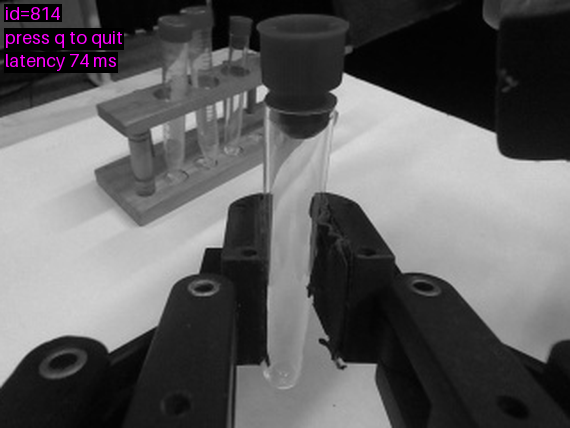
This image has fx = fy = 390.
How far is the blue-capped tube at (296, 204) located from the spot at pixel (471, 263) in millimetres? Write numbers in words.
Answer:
Two hundred fifty-seven millimetres.
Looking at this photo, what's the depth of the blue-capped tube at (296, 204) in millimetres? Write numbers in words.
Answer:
Seventy-six millimetres.
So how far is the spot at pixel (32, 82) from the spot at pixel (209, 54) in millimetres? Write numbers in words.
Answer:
One thousand eight hundred sixty-five millimetres.
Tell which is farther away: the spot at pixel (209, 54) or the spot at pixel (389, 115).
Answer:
The spot at pixel (389, 115).
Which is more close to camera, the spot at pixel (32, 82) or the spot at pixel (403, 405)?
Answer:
The spot at pixel (403, 405).
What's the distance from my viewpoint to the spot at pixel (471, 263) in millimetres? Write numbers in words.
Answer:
Two hundred ninety-two millimetres.
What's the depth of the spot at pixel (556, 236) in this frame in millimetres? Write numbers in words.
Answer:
Three hundred twenty-five millimetres.
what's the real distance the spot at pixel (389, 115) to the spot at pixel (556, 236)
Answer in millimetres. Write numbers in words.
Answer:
Two hundred four millimetres.
